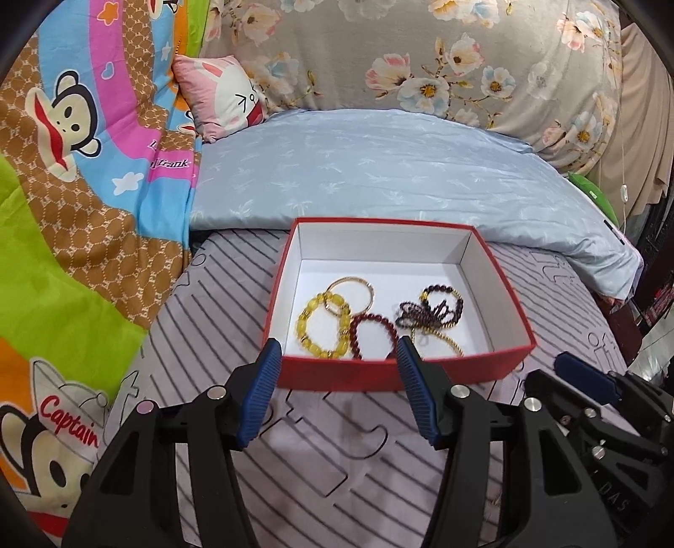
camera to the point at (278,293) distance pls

8.7 inches.

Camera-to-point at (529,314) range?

10.6 inches.

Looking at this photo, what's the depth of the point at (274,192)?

15.9 inches.

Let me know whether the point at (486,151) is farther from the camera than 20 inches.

Yes.

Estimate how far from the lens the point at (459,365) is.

6.8 inches.

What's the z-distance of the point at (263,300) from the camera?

11.3 inches.

